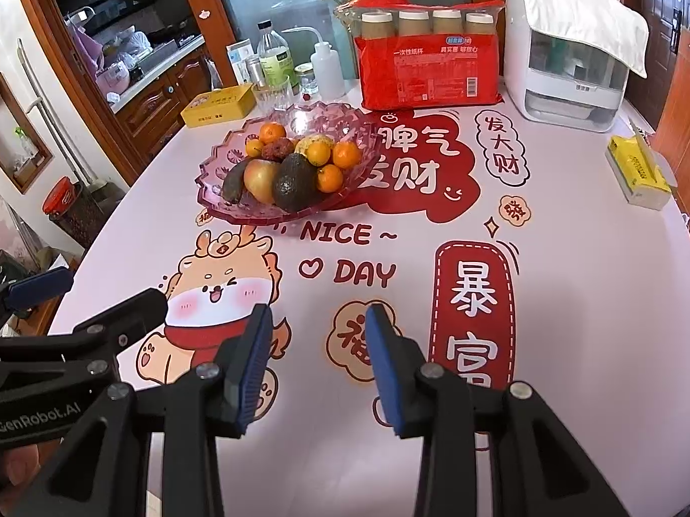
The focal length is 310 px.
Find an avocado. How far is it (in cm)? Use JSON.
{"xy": [292, 183], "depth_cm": 38.2}
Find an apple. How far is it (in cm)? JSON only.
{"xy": [261, 181], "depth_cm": 40.9}
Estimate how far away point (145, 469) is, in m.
0.053
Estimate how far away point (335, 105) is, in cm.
47.7
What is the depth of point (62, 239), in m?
1.209
